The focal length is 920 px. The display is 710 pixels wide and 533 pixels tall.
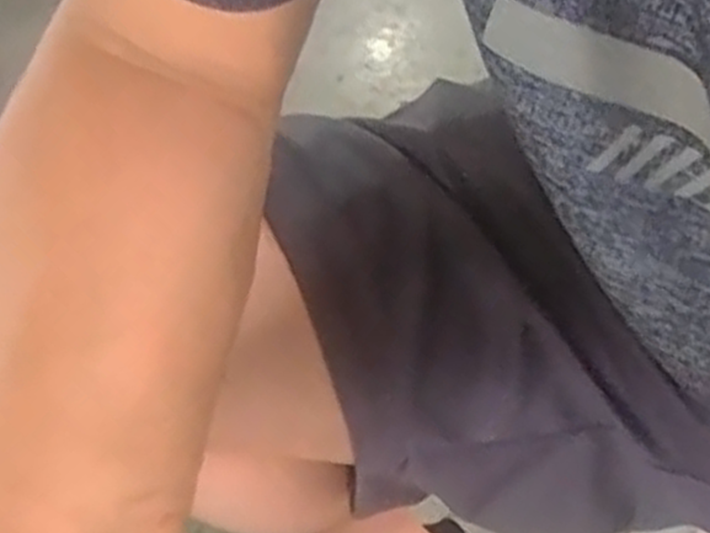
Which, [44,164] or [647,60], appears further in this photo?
[44,164]

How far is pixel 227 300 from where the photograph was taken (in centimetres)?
32.1

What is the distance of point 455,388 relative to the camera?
43.7 centimetres

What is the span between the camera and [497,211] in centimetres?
43.2

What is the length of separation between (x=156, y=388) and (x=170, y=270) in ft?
0.13

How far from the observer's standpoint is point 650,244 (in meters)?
0.28

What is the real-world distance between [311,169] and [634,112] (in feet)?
0.63

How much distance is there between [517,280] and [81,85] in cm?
21.3

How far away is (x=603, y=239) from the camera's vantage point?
0.917 feet

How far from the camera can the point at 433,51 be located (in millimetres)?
1283

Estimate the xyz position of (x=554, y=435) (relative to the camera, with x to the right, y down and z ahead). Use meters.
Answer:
(0.100, 0.084, 0.459)

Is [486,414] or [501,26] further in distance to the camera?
[486,414]

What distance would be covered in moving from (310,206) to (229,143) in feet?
0.30

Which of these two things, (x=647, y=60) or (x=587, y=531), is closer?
(x=647, y=60)

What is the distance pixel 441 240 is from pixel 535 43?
17.4 centimetres

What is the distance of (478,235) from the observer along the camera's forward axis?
0.43 meters

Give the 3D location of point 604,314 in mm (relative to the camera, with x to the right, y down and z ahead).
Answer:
(115, 22, 425)

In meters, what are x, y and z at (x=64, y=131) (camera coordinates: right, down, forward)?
(-0.099, -0.046, 0.311)

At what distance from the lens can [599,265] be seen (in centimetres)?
28.5

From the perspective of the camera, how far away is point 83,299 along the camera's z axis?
0.28 m

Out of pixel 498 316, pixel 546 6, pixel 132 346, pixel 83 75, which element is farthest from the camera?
pixel 498 316

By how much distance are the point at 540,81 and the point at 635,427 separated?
22.9cm

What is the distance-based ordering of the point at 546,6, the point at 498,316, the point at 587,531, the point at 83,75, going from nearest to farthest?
the point at 546,6
the point at 83,75
the point at 498,316
the point at 587,531
